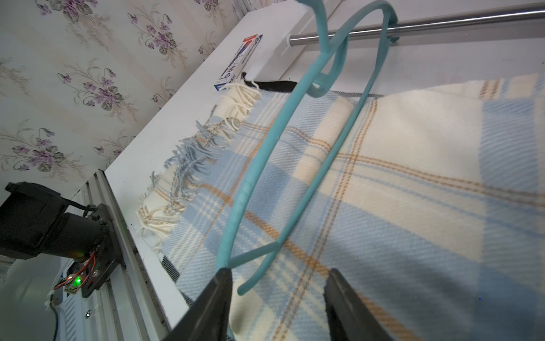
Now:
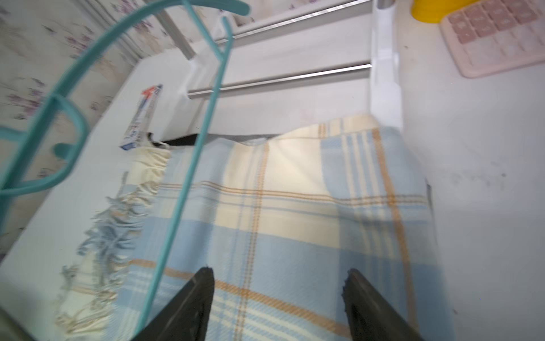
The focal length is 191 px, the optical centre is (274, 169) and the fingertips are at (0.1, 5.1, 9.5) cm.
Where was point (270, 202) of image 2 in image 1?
[366, 171]
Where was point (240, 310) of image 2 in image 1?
[302, 279]
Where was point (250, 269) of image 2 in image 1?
[324, 238]
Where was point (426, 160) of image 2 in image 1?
out of view
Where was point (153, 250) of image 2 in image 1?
[223, 181]
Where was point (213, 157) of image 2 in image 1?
[308, 105]
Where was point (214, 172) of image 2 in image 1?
[306, 121]
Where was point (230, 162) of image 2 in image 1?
[326, 115]
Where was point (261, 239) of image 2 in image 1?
[344, 209]
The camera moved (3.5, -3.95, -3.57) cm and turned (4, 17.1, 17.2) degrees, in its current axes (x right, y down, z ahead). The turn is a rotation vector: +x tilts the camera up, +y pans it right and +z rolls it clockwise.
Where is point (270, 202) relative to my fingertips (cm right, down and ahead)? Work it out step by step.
In image 1: (366, 171)
Lens distortion: small
Without the rotation = (366, 171) rotated by (-4, -17.1, -17.2) degrees = (302, 167)
Shift in y = 167 − 202 = -35 px
Pixels from centre = 167 − 169 = -2 px
Depth = (focal length × move down − pixels from centre × move ahead) ÷ shift = (191 × (-3.95) − (-2) × (-3.57)) ÷ (-35) = (-754.45 − 7.14) ÷ (-35) = -761.59 ÷ (-35) = 21.8 cm
Right of the camera ≈ -0.4 cm
Down from the camera ≈ 3.5 cm
Offset = (right, down, depth) − fingertips = (-0.4, 3.5, 21.8) − (0.1, 5.1, 9.5) = (-0.5, -1.6, 12.3) cm
Between the fingers? no
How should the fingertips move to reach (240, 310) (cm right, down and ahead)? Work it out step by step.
In image 1: (302, 279)
Lens distortion: small
Without the rotation = (302, 279) rotated by (-4, -17.1, -17.2) degrees = (279, 289)
Shift in x = 279 − 240 = 39 px
Pixels from centre = 279 − 274 = 5 px
Depth = (focal length × move right − pixels from centre × move ahead) ÷ shift = (191 × 3.5 − 5 × (-3.57)) ÷ 39 = (668.5 − (-17.85)) ÷ 39 = 686.35 ÷ 39 = 17.6 cm
Right of the camera ≈ -3.1 cm
Down from the camera ≈ 12.1 cm
Offset = (right, down, depth) − fingertips = (-3.1, 12.1, 17.6) − (0.1, 5.1, 9.5) = (-3.2, 7.0, 8.1) cm
Between the fingers? no
